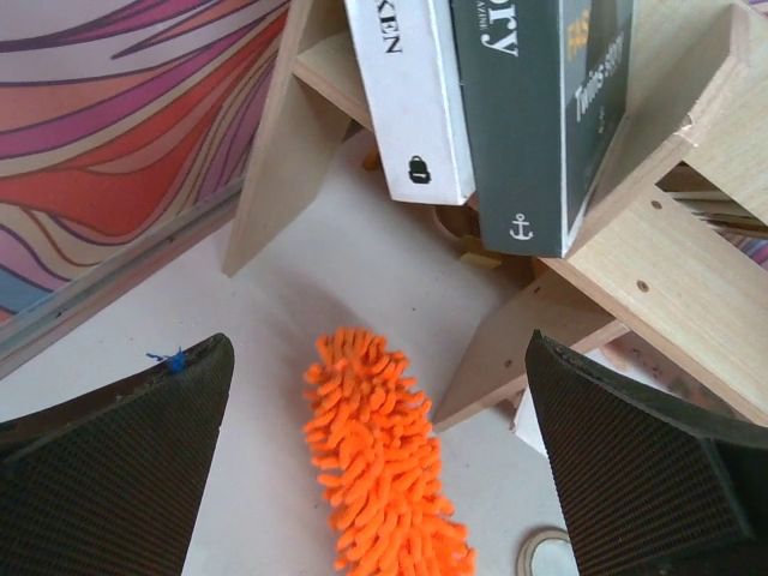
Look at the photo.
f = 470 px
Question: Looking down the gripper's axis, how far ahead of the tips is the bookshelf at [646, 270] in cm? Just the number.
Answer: 11.5

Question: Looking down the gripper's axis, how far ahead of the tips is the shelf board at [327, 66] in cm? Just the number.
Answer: 18.2

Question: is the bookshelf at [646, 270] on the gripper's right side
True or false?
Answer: true

